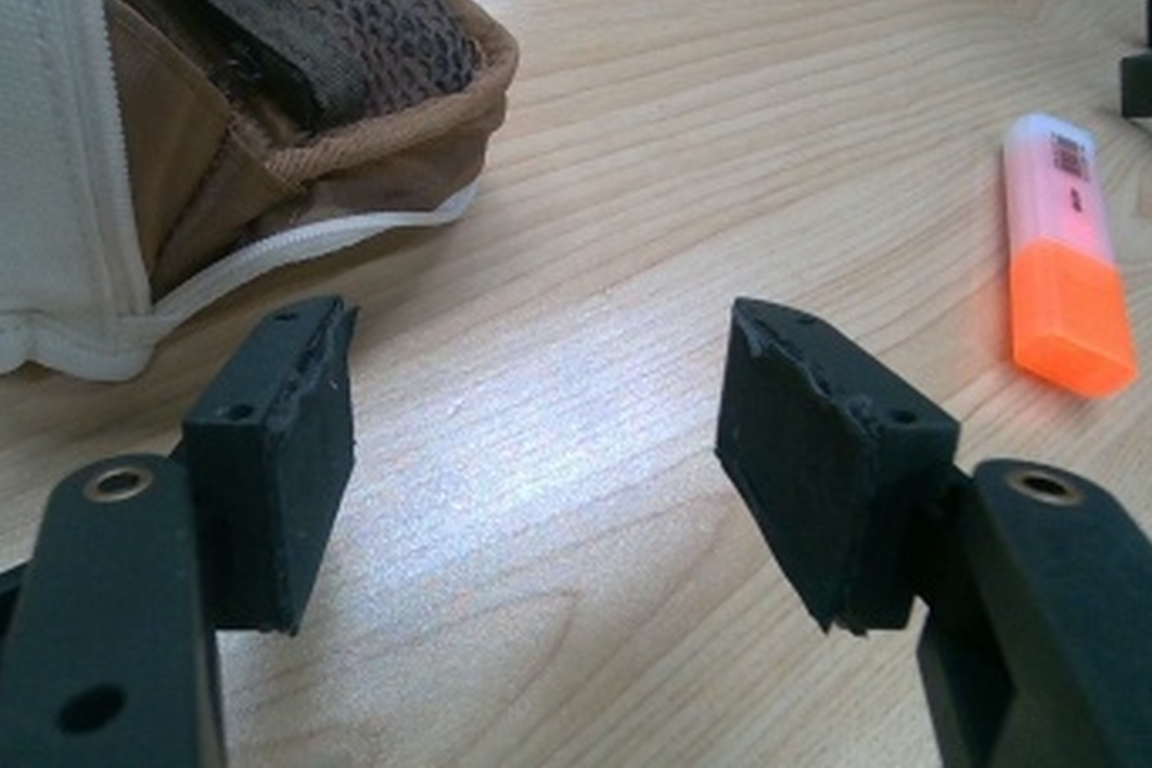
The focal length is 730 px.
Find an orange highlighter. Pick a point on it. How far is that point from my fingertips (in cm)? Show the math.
Where the fingertips would meet: pixel (557, 377), depth: about 11.2 cm
Orange highlighter: pixel (1072, 352), depth: about 17.3 cm
Ahead = object depth - fingertip depth = 17.3 - 11.2 = 6.1 cm
Right of the fingertips: about 12.8 cm
Down from the fingertips: about -0.5 cm
Distance = sqrt(ahead^2 + right^2 + down^2) = sqrt(6.1^2 + 12.8^2 + (-0.5)^2) = 14.2 cm
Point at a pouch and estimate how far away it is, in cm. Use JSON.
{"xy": [112, 133], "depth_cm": 8.9}
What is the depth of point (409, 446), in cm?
13.8
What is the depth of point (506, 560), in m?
0.128
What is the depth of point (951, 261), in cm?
20.7
